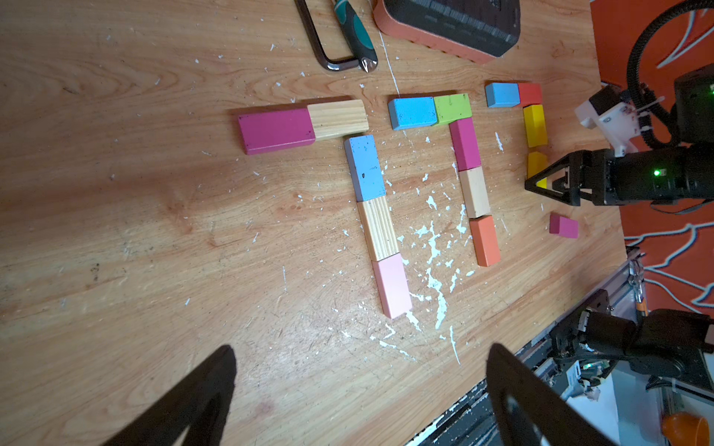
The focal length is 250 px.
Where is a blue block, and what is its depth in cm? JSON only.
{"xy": [368, 181], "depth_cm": 25.4}
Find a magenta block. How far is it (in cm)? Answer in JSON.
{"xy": [273, 131], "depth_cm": 21.4}
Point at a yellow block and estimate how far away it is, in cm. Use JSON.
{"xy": [534, 116], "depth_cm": 39.4}
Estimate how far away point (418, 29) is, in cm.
27.3
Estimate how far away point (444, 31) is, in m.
0.281
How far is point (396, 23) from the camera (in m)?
0.263
